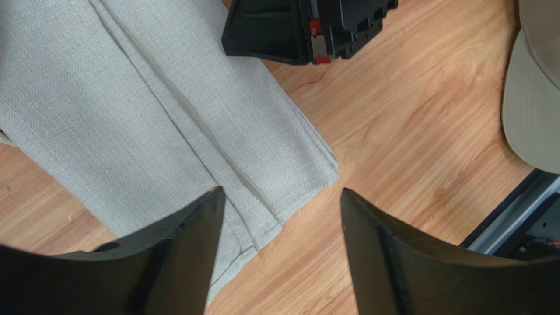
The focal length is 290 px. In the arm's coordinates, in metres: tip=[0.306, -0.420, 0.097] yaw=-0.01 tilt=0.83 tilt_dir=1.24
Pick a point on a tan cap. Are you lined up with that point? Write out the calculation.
Tan cap: pixel (531, 93)
Spot straight below the gripper: (249, 174)
Offset right in the picture ~ 0.299 m
Offset up in the picture ~ 0.077 m
Picture right, in the arm's axes = (cos(yaw), sin(yaw)) = (cos(-0.01), sin(-0.01)) = (1.000, -0.010)
Picture up, in the arm's axes = (-sin(yaw), cos(yaw)) = (0.010, 1.000)
Move = offset right * picture right + offset up * picture up = 0.299 * (1.000, -0.010) + 0.077 * (0.010, 1.000) = (0.300, 0.074) m
New position = tip + move = (0.306, -0.420) + (0.300, 0.074) = (0.606, -0.346) m
Length of the move = sqrt(0.300**2 + 0.074**2) = 0.309 m
Lined up (within 0.02 m)? 0.309 >= 0.02, so no
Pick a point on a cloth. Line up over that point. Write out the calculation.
Cloth: pixel (152, 119)
Spot straight below the gripper: (249, 174)
Offset right in the picture ~ -0.069 m
Offset up in the picture ~ 0.042 m
Picture right, in the arm's axes = (cos(yaw), sin(yaw)) = (cos(-0.01), sin(-0.01)) = (1.000, -0.010)
Picture up, in the arm's axes = (-sin(yaw), cos(yaw)) = (0.010, 1.000)
Move = offset right * picture right + offset up * picture up = -0.069 * (1.000, -0.010) + 0.042 * (0.010, 1.000) = (-0.069, 0.043) m
New position = tip + move = (0.306, -0.420) + (-0.069, 0.043) = (0.237, -0.377) m
Length of the move = sqrt((-0.069)**2 + 0.043**2) = 0.081 m
Lined up to begin with (within 0.02 m)? 0.081 >= 0.02, so no
